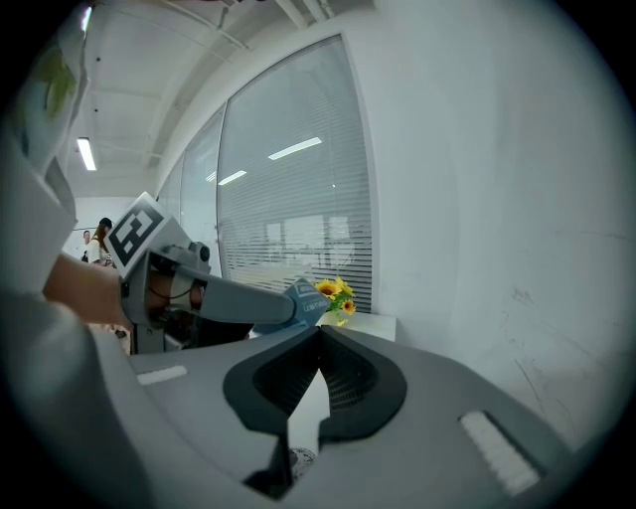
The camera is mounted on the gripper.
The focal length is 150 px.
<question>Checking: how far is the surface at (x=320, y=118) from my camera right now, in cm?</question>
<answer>I'd say 54.8cm.</answer>
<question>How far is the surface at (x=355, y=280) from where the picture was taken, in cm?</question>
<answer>Somewhere near 57.6cm.</answer>
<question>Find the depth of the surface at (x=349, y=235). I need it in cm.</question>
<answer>Roughly 56.7cm from the viewpoint.</answer>
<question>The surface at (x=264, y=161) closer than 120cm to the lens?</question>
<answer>yes</answer>
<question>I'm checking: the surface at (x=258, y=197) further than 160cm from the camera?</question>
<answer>no</answer>
